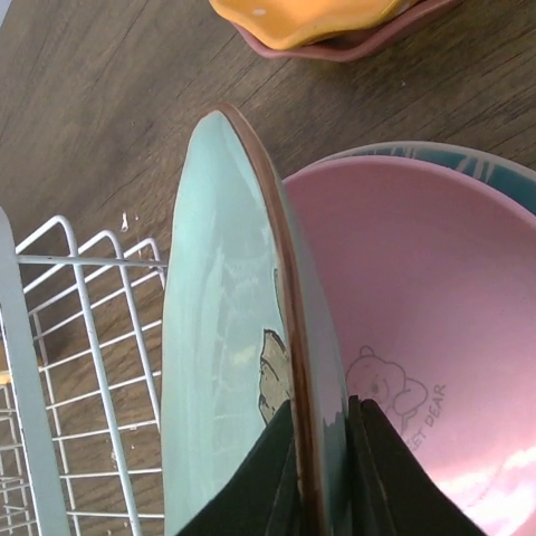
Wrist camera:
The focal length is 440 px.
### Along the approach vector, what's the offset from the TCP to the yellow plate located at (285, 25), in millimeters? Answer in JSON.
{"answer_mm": 147}

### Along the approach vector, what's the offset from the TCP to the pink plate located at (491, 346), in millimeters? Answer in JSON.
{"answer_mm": 67}

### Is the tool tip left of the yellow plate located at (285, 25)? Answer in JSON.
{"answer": false}

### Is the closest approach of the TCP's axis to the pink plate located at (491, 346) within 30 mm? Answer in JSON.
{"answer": false}

